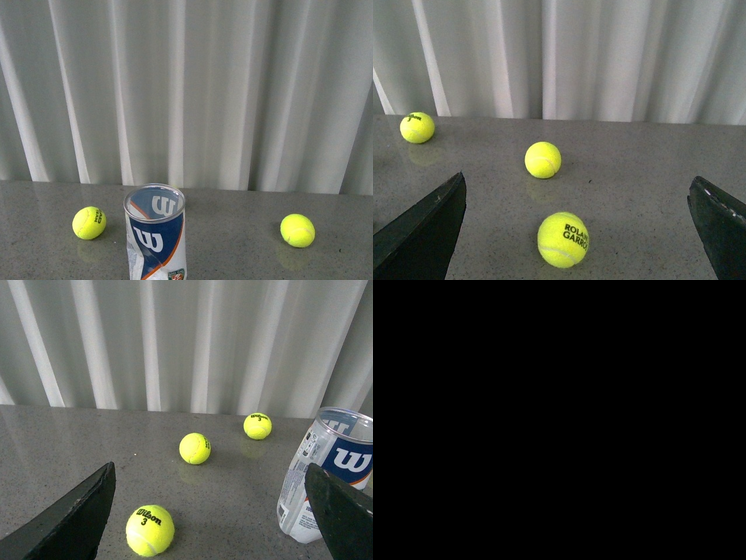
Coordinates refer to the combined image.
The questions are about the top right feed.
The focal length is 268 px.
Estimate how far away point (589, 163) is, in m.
0.546
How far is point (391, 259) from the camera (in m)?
0.061
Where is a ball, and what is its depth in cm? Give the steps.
Location: (563, 239)
Opposite edges: (536, 240), (589, 240)
Span in the image = 589 - 536 = 53 px
Real span ≈ 6.7 cm
Distance from the camera = focal length · real span / span in the image = 268 · 6.7 / 53 = 33.9 cm
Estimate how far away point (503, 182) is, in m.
0.498
